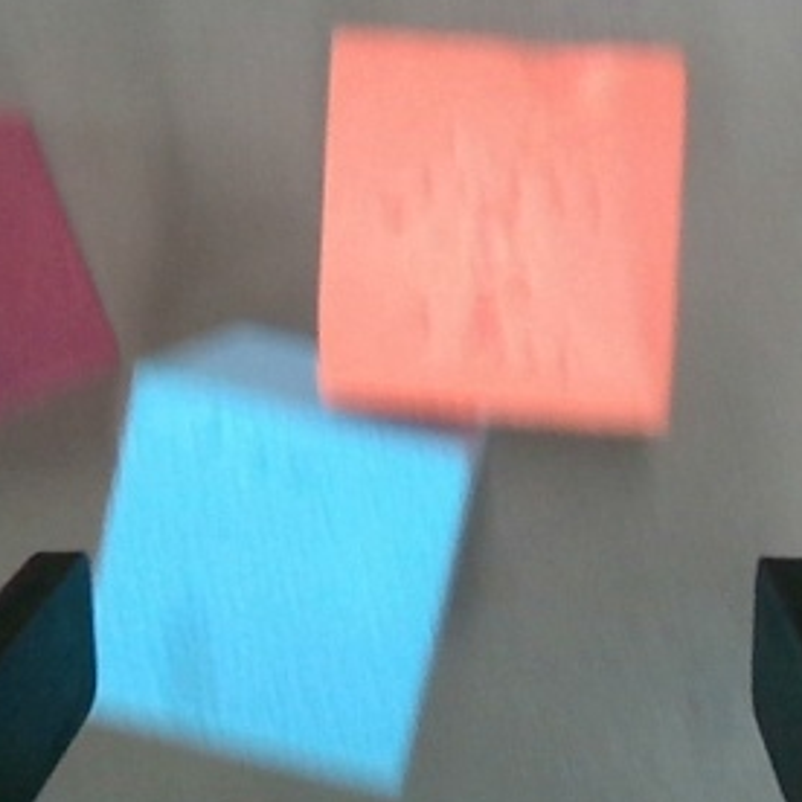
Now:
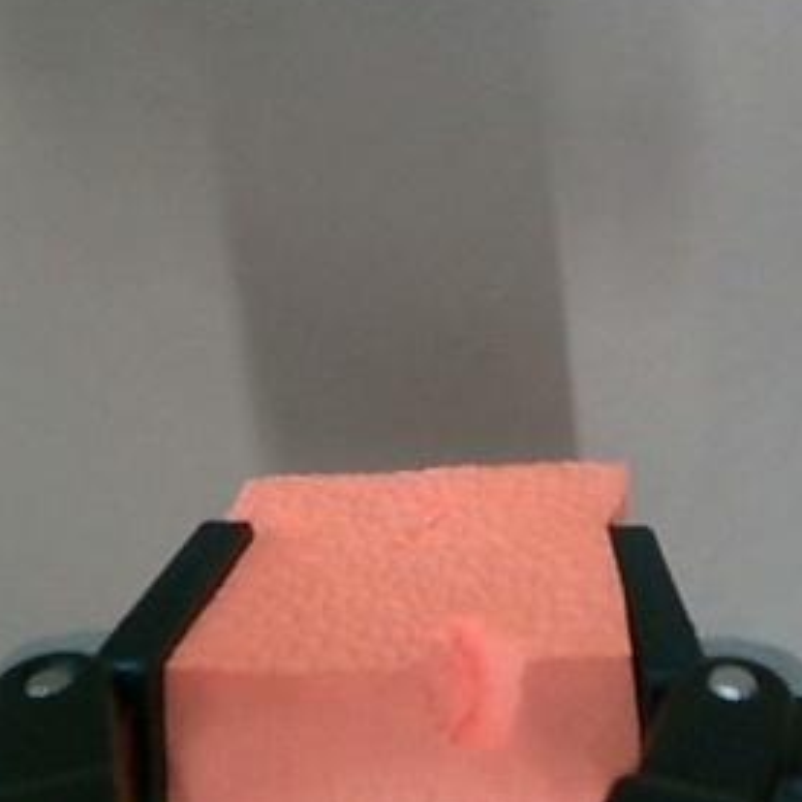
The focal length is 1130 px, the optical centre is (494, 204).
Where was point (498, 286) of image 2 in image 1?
out of view
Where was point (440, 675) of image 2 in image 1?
out of view
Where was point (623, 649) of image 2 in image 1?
moved
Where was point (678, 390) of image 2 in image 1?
out of view
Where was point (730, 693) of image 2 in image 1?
on the gripper
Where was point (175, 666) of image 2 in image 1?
on the gripper
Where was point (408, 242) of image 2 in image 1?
out of view
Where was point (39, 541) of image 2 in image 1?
out of view
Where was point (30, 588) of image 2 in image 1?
out of view
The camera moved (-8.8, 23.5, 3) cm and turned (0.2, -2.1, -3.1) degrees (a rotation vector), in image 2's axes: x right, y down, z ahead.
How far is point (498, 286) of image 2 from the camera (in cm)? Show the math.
Same point in image 1: out of view, so can't triangulate
Depth by eye ≈ 23.8 cm
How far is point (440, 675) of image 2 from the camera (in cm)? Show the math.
Same point in image 1: out of view, so can't triangulate
Depth by eye ≈ 12.9 cm
